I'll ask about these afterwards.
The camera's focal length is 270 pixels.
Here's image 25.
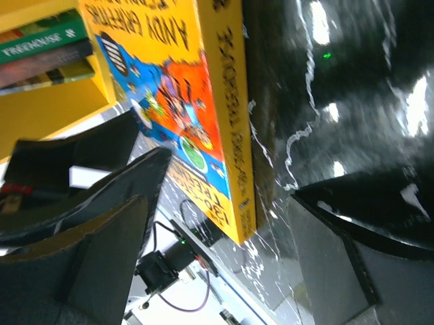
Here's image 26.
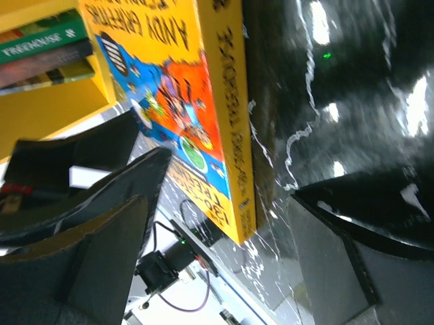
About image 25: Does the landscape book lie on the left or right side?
Left.

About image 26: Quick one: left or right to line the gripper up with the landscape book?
Left.

